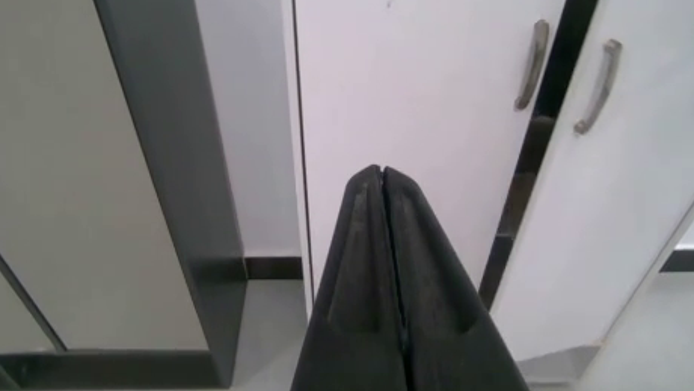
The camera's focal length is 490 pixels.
Question: What depth would a depth sensor at the camera report for the point at [270, 215] (m)? Just the number.
Answer: 1.005

Question: What depth would a depth sensor at the camera report for the point at [287, 0] (m)? Just the number.
Answer: 0.441

Question: What depth would a depth sensor at the camera report for the point at [681, 115] (m)? Just the number.
Answer: 0.524

Question: What depth would a depth sensor at the camera report for the point at [89, 49] (m)? Just the number.
Answer: 0.469

Question: What depth would a depth sensor at the camera report for the point at [290, 317] (m)? Just the number.
Answer: 1.044

Question: What depth would a depth sensor at the camera report for the point at [59, 112] (m)? Just the number.
Answer: 0.514

Question: depth from camera for the point at [637, 80]
Answer in m. Just the number.
Answer: 0.492

Question: Distance from the point at [290, 317] to the point at [287, 0] (m)? Just the number.
Answer: 0.744

